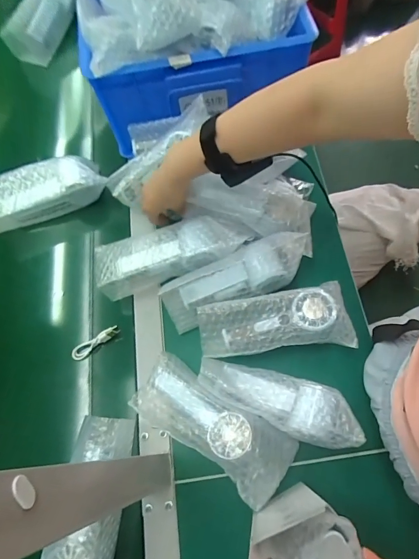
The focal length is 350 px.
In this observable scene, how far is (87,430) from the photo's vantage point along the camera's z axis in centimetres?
40.0

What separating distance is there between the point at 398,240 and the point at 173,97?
29.61 inches

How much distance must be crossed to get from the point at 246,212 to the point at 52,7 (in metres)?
0.68

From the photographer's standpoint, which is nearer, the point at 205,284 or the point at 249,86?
the point at 205,284

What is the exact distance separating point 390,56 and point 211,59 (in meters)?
0.34

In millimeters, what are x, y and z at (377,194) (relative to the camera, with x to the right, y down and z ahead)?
(572, -283, 1177)

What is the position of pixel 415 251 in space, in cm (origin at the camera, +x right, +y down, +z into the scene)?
(57.6, -7.7, 95.1)

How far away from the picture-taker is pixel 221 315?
0.44 meters

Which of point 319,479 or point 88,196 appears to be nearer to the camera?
point 319,479

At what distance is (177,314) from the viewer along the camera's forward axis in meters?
0.49

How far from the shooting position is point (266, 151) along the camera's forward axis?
388 mm

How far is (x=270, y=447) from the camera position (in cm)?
39.6

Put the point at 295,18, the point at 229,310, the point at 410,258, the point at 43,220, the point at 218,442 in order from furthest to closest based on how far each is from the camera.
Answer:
1. the point at 410,258
2. the point at 43,220
3. the point at 295,18
4. the point at 229,310
5. the point at 218,442

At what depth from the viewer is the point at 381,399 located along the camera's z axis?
38.7cm

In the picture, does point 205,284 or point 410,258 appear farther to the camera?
point 410,258

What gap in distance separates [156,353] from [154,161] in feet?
0.95

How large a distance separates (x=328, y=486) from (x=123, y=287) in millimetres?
387

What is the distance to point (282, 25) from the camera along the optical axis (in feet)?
1.79

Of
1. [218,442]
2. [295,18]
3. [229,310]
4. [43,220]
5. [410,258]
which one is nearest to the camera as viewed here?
[218,442]

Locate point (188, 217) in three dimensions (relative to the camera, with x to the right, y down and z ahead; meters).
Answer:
(-0.029, -0.091, 0.536)

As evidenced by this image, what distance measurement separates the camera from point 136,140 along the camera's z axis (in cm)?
60.5

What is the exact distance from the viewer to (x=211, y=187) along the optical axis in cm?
53.4

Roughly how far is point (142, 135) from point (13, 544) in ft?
1.87
